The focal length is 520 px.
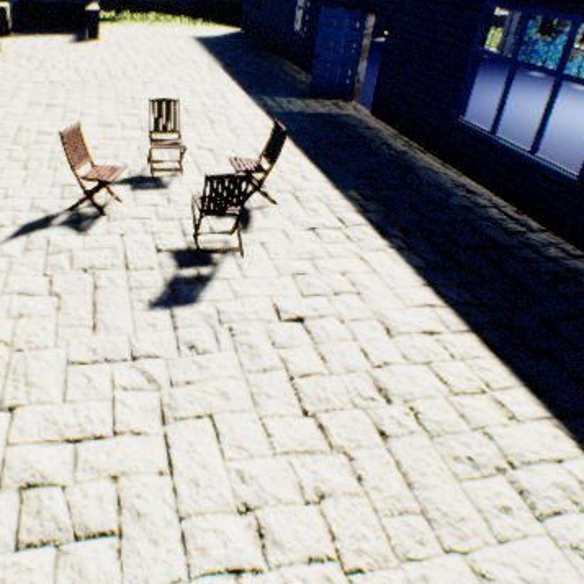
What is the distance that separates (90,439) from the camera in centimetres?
403

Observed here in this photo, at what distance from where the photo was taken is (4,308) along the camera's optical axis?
502 centimetres

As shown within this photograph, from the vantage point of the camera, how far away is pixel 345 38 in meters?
12.5

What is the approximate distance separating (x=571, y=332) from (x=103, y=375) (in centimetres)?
484

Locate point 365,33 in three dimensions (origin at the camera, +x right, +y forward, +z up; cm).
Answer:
(178, 1239, 635)

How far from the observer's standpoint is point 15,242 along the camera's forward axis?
5989 mm

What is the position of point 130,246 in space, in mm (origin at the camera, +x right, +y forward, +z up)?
(-2032, 6297, 585)

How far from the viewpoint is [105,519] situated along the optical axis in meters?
3.57

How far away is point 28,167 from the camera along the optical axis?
777 cm

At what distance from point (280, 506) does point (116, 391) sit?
5.27 feet

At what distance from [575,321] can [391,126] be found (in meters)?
6.75

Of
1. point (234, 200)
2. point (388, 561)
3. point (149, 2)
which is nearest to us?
point (388, 561)

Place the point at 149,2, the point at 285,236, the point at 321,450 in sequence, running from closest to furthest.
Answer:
the point at 321,450 < the point at 285,236 < the point at 149,2

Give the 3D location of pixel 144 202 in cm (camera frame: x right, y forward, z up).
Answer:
(-216, 732, 133)

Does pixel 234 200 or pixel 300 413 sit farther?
pixel 234 200

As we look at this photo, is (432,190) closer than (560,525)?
No

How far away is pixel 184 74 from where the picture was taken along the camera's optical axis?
14.2 metres

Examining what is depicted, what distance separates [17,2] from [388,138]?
1631 cm

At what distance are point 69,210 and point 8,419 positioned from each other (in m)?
3.59

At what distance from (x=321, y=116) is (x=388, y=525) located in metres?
9.77

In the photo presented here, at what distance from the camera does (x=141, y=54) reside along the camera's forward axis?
15.9 m

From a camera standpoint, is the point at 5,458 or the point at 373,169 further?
the point at 373,169

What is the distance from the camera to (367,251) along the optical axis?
701 centimetres
